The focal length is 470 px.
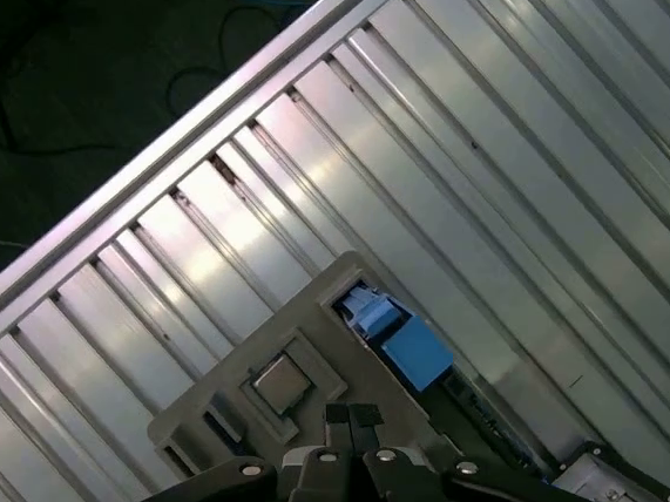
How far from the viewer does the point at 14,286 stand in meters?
0.342

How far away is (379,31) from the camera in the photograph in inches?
14.50

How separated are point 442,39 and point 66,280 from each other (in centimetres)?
35.2

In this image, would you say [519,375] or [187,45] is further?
[187,45]

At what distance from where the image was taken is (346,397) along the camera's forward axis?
0.347m

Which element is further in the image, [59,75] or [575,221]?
[59,75]

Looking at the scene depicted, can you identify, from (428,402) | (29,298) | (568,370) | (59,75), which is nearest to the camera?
(428,402)

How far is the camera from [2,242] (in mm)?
1131

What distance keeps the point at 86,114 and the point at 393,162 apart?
3.513 feet

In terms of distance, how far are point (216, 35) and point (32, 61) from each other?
0.471 meters

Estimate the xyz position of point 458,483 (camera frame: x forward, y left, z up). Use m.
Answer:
(0.105, -0.028, -0.052)

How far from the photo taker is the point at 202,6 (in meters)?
1.176

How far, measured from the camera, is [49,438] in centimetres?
34.3

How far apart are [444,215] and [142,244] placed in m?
0.235

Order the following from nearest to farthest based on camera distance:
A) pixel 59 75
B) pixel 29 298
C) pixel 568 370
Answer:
pixel 29 298 → pixel 568 370 → pixel 59 75

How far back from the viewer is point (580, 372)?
371 mm

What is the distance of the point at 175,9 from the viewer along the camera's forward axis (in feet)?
3.839

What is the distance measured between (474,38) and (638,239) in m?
0.209

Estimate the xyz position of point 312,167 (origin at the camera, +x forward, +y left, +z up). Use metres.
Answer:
(0.362, 0.017, 0.065)

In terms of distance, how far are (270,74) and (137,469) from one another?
32.3 centimetres

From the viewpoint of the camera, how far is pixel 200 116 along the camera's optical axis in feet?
1.166

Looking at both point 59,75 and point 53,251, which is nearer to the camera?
point 53,251

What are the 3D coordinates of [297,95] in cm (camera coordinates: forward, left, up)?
(36.8, 3.0, 12.4)
